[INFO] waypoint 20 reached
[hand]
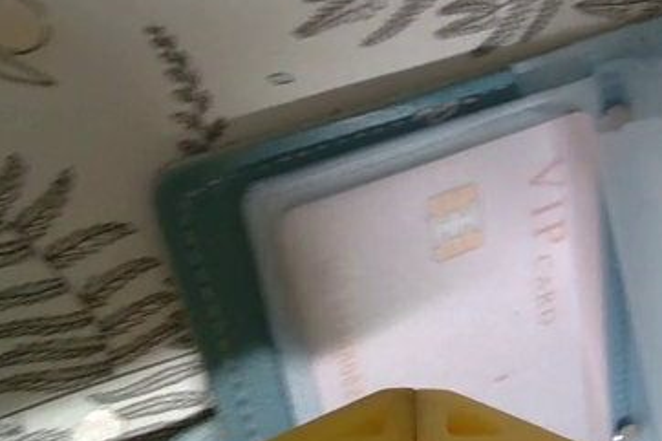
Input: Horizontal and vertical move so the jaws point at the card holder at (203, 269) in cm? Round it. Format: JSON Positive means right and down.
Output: {"right_cm": -3, "down_cm": -1}
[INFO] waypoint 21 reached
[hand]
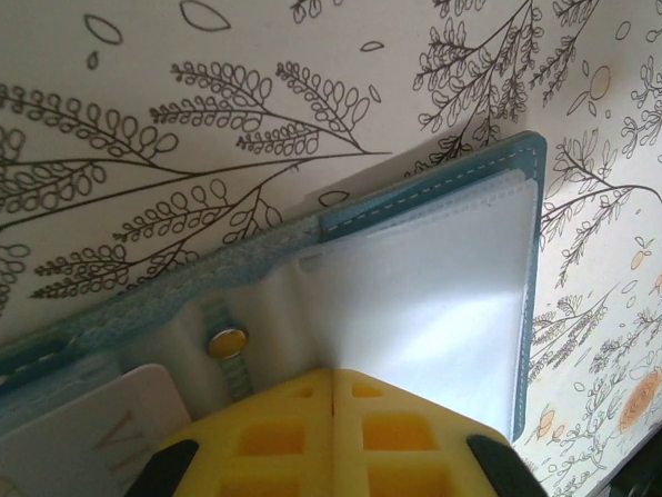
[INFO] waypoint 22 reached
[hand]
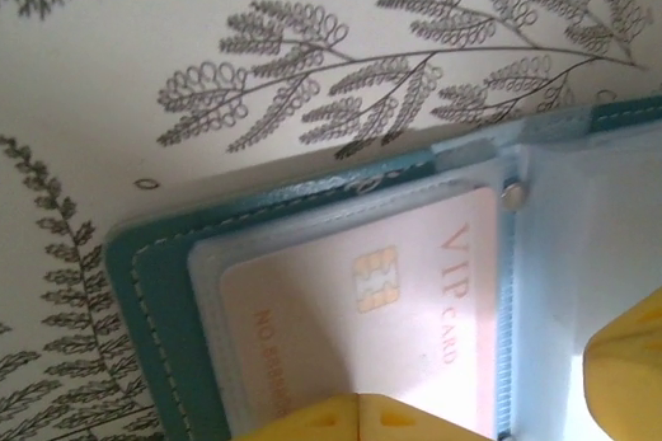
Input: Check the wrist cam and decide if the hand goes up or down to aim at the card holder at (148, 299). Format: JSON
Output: {"value": "up"}
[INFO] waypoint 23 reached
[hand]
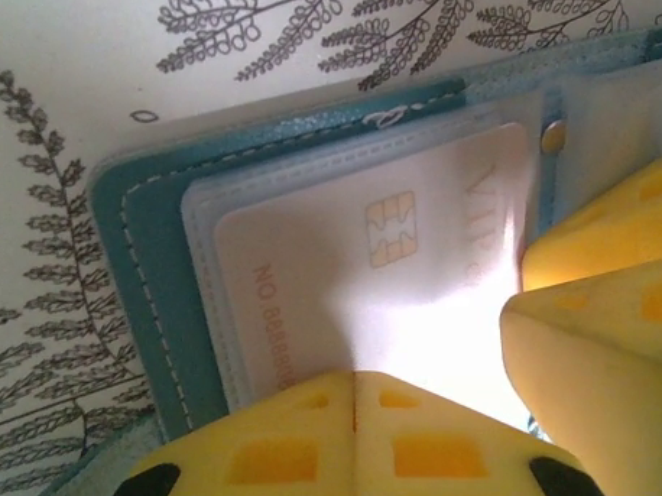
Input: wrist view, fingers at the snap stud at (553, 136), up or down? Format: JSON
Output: {"value": "up"}
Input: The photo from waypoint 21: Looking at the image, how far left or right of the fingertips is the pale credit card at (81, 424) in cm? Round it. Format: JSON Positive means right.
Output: {"right_cm": -4}
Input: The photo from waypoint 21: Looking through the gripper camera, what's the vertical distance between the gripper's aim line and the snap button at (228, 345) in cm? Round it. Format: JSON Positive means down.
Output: {"down_cm": -2}
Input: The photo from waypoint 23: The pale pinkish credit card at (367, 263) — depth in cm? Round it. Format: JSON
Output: {"value_cm": 9}
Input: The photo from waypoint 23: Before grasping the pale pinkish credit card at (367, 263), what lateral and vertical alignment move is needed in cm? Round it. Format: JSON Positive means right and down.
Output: {"right_cm": 0, "down_cm": -2}
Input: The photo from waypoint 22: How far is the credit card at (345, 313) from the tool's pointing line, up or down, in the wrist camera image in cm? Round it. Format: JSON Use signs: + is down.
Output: {"down_cm": -2}
